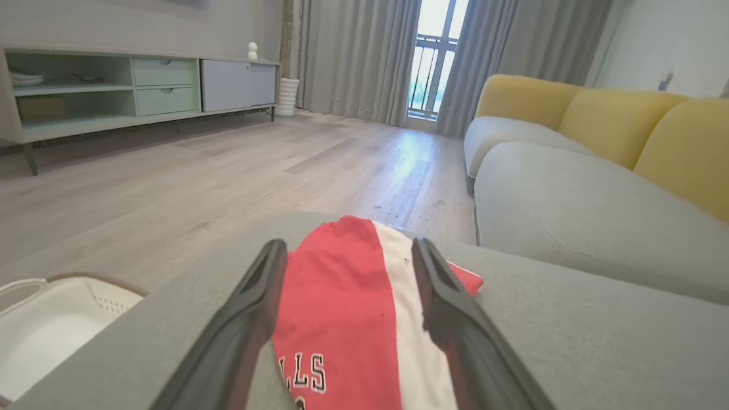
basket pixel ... [31, 333]
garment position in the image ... [347, 328]
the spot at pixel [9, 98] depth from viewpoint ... 107.5 centimeters
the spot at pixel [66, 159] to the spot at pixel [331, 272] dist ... 182.1 centimeters
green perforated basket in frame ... no
